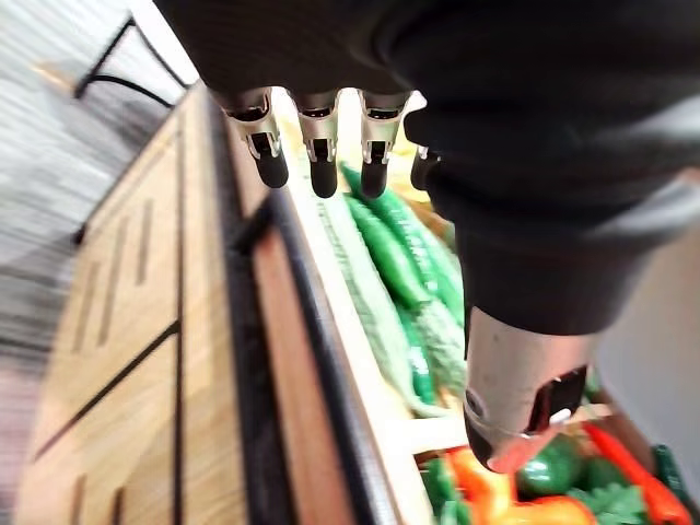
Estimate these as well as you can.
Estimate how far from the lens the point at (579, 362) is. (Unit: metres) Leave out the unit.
0.067

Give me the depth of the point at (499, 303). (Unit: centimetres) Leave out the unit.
6.6

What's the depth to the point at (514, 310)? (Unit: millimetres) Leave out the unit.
64

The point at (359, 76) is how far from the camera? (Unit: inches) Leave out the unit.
3.0

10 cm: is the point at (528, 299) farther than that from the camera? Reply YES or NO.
NO

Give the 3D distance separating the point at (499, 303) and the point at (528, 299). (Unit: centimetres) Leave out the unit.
0.6

